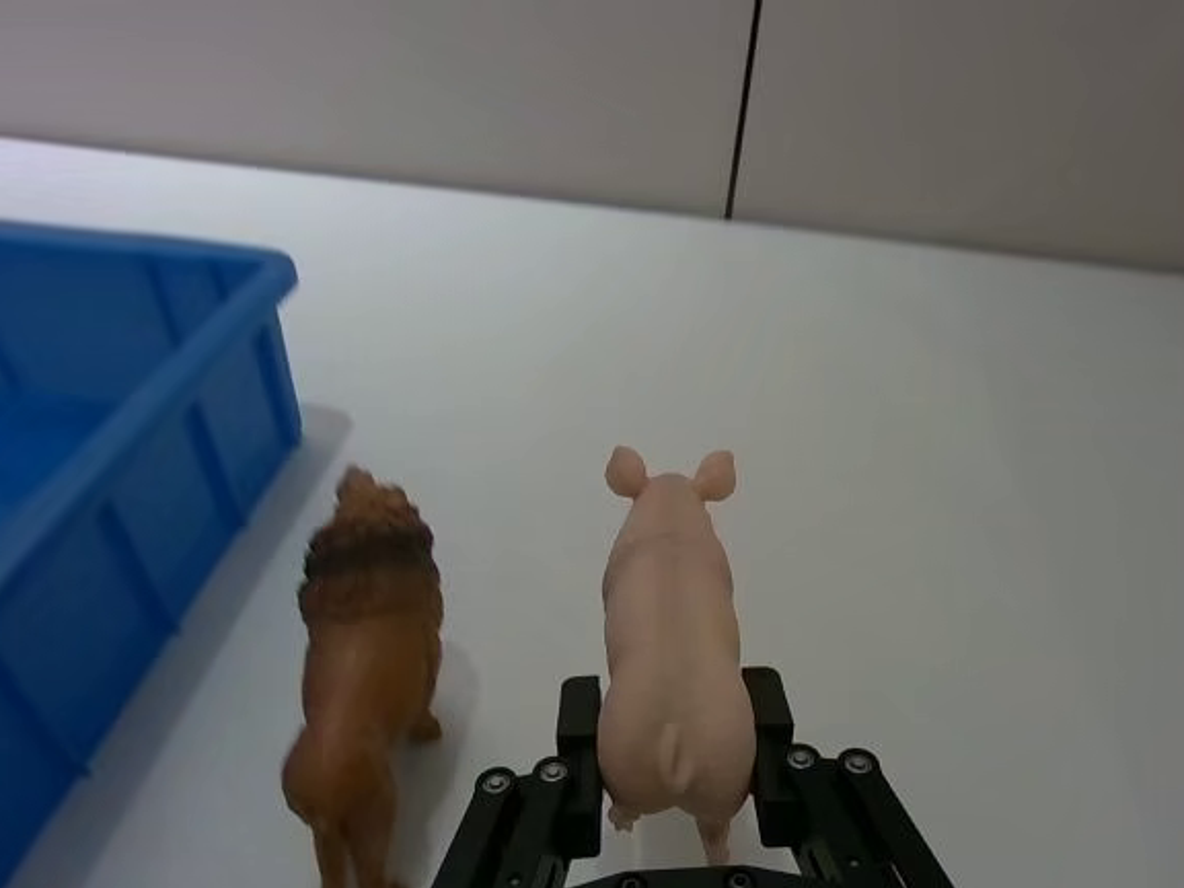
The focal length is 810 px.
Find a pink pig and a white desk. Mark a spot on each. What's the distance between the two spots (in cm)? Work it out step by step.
Pink pig: at (667, 599), depth ~ 16.1 cm
White desk: at (1022, 410), depth ~ 37.6 cm
Gap across the image ~ 18.1 cm
Depth gap = 37.6 - 16.1 = 21.5 cm
Distance = sqrt(gap across the image**2 + depth gap**2) = sqrt(18.1**2 + 21.5**2) = 28.1 cm
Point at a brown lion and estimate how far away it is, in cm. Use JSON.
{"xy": [364, 638], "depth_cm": 18.4}
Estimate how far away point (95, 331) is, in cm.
29.8
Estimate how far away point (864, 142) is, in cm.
48.0
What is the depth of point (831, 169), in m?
0.493
